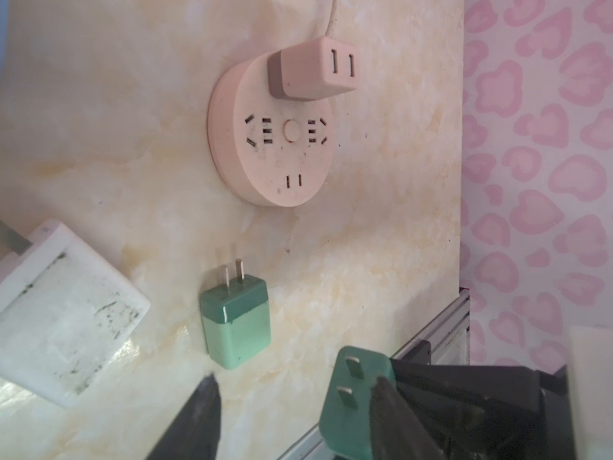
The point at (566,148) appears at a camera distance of 53.5 cm.
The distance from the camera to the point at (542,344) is 60.2 cm.
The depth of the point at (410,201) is 44.4 cm.
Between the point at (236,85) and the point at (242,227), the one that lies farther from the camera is the point at (242,227).
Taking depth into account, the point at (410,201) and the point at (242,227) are 27.6 cm apart.
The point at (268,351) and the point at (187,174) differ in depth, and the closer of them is the point at (187,174).
